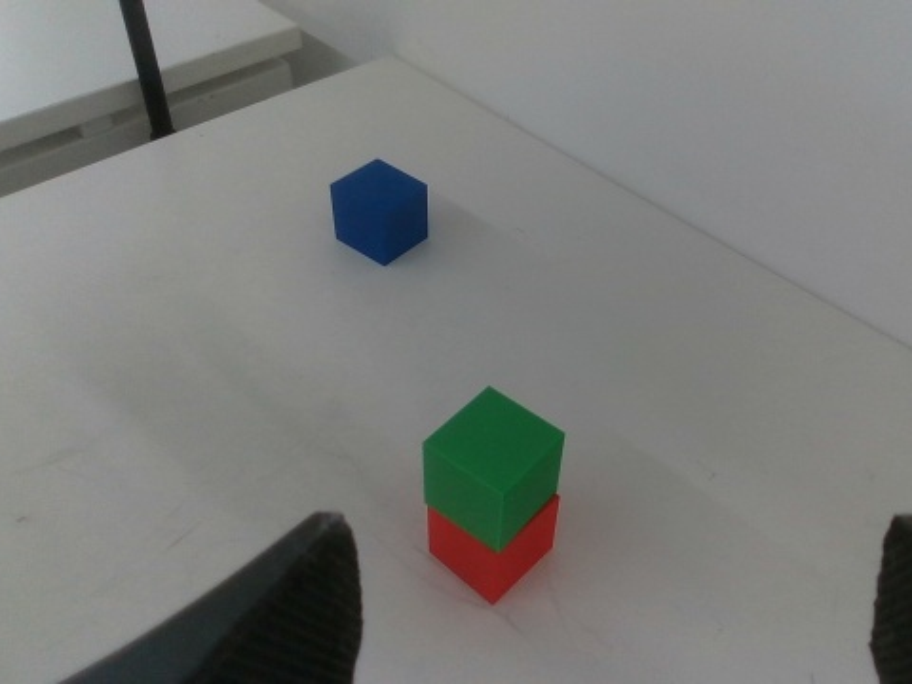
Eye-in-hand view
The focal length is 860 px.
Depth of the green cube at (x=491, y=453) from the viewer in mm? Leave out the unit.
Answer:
416
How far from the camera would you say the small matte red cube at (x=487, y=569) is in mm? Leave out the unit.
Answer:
458
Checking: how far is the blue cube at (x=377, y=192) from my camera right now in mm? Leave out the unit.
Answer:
629
